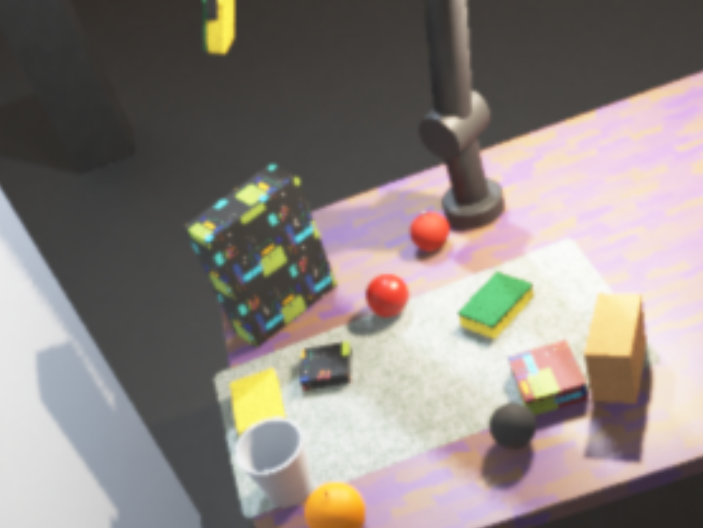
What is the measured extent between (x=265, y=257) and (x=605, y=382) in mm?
507

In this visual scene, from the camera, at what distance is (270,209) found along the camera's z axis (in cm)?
143.8

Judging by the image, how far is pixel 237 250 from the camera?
1426mm

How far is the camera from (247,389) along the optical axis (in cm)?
142.0

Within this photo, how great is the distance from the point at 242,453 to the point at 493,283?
439mm

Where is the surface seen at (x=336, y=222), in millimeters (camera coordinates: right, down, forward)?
(-26, -70, 1708)

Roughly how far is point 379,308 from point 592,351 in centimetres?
34.5

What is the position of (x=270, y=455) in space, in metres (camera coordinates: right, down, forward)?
(-0.105, 0.248, 1.301)

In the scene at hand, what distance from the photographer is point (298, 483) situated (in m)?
1.249

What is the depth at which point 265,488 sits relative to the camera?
4.085 feet

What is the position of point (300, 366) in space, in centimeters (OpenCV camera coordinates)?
(-7.2, 14.6, 143.3)

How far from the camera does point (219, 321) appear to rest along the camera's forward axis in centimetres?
265.5

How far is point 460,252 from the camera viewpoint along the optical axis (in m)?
1.562

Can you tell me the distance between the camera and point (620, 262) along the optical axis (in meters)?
1.452

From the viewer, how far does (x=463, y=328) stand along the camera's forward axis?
4.708 feet
